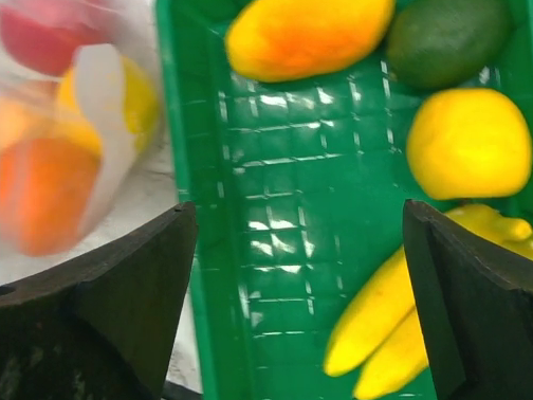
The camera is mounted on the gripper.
How far sideways must you move the gripper to be aligned with the yellow fruit at (470, 144)? Roughly is fine.
Looks like 0.09 m right.

Does the TCP fall short of the orange at (42, 179) after 0.03 m along its heading?
Yes.

How far must the fingertips go to be at the round toy fruit at (141, 103)? Roughly is fine.
The fingertips are 0.19 m from the round toy fruit at (141, 103).

Work out how far left or right the red apple at (50, 17) is from the claw. Roughly is fine.
Should be 0.19 m left.

Sideways distance, fingertips to the orange at (42, 179)? Roughly is fine.
0.16 m left, more or less.

Range to the red apple at (50, 17)? Roughly is fine.
Close to 0.30 m.

